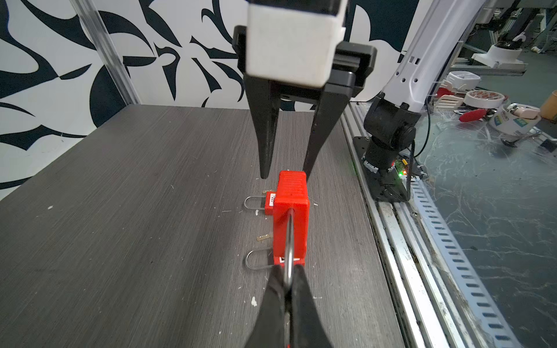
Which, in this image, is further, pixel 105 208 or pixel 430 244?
pixel 105 208

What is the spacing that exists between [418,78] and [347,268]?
0.305m

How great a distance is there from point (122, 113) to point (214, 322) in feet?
2.185

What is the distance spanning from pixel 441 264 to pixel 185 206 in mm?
447

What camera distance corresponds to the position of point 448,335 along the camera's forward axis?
9.81 inches

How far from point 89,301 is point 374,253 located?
1.361 feet

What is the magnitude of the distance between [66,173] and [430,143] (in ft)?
2.904

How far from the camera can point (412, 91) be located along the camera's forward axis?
32.4 centimetres

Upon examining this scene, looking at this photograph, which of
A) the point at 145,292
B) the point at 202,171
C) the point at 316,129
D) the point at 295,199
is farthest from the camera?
the point at 202,171

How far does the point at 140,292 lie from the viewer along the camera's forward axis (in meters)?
0.271

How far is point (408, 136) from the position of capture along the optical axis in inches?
14.32

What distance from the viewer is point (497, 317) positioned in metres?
0.256

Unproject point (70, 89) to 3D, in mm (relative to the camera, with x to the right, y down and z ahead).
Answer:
(-575, -190, 519)

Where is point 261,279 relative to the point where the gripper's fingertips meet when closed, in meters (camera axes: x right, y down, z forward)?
(-0.035, 0.105, 0.192)

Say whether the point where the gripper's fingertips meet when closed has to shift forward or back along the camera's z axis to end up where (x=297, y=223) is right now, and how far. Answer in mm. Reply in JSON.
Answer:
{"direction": "forward", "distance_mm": 18}

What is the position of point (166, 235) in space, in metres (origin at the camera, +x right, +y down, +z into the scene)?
(-0.204, 0.111, 0.332)

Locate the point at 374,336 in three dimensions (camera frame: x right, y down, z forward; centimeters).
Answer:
(11.1, 20.1, 24.4)

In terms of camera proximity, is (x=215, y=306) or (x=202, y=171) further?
(x=202, y=171)

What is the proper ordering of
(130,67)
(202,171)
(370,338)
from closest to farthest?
(370,338) < (202,171) < (130,67)

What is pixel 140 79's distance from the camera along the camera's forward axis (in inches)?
26.22

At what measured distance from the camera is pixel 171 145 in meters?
0.511

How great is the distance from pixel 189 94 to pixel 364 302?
74.9 centimetres

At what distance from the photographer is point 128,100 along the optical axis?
685mm

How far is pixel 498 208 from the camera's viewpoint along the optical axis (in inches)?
14.94

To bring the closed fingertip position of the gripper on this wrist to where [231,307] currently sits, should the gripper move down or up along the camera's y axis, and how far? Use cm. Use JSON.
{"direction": "down", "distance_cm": 12.7}

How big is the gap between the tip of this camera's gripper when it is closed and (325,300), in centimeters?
22.3

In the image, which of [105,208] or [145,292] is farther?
[105,208]
